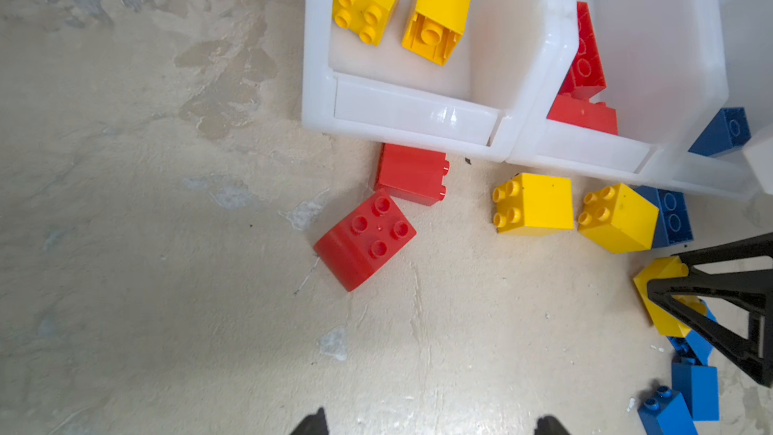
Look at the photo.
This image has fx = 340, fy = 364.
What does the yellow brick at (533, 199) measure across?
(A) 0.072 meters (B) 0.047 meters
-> B
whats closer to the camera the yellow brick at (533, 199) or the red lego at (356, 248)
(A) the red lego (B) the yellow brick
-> A
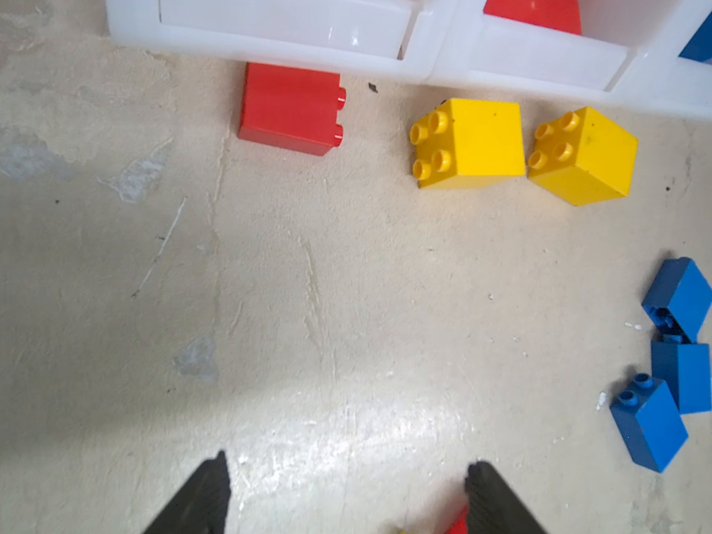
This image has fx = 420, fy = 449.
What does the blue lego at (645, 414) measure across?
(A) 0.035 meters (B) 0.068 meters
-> A
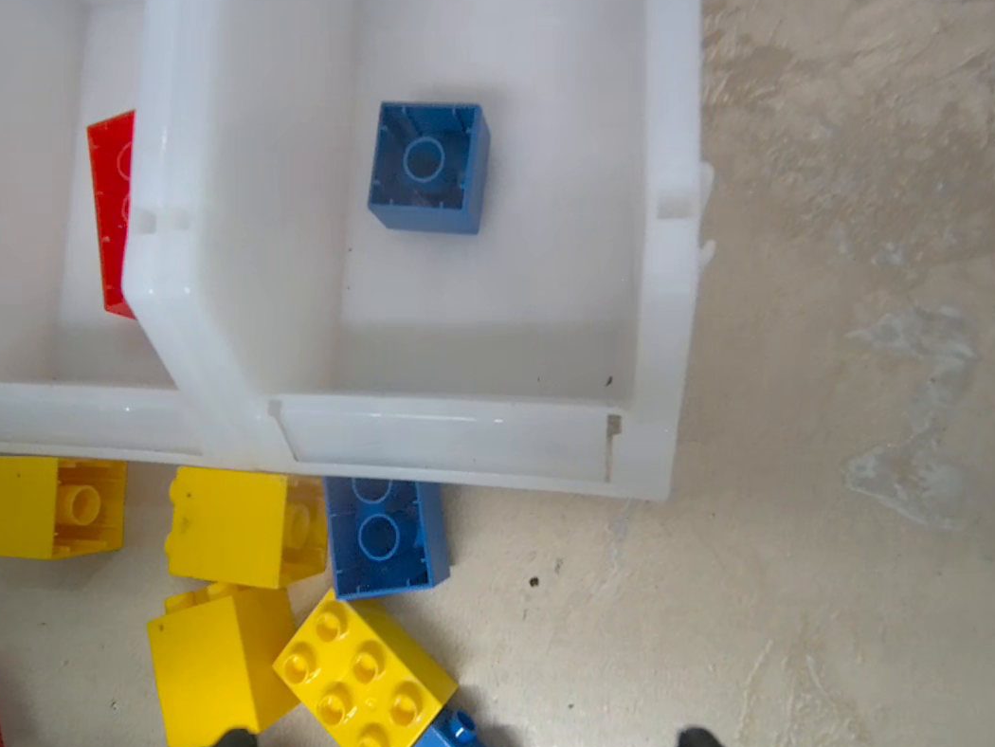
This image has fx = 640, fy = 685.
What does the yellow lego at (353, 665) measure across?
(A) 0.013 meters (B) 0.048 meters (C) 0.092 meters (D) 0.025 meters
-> B
